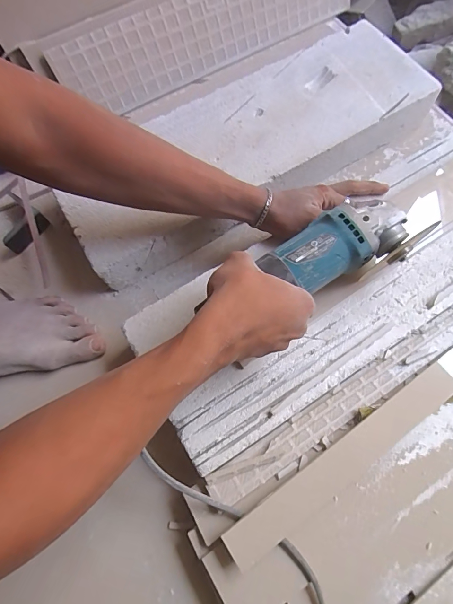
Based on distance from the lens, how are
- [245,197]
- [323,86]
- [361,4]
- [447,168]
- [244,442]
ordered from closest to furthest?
1. [244,442]
2. [245,197]
3. [447,168]
4. [323,86]
5. [361,4]

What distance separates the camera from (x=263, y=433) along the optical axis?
0.38m

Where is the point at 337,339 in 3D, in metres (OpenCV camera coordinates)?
(0.132, 0.044, 0.403)

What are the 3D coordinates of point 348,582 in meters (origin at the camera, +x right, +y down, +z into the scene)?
(0.125, 0.284, 0.344)

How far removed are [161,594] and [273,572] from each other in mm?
132

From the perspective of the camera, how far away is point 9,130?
30.4cm

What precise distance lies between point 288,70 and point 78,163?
400 millimetres

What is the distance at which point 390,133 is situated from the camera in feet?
1.82

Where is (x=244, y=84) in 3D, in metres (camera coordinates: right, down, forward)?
(0.031, -0.337, 0.550)

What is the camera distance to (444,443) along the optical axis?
0.38 metres

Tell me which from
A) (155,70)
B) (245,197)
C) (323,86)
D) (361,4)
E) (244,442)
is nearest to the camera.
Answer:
(244,442)

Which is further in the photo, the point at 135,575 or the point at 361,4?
the point at 361,4

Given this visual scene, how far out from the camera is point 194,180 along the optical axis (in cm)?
38.6

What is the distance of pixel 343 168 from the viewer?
0.57 metres

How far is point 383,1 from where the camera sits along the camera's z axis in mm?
748

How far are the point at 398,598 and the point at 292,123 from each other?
0.59 m

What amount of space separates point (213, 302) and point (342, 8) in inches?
28.42

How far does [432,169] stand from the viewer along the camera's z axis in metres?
0.48

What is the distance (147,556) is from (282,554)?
0.524 feet

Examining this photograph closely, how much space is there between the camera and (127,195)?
1.250 ft

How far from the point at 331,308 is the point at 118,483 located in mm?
332

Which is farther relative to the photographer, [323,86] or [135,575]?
[323,86]

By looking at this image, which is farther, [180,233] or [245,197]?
[180,233]
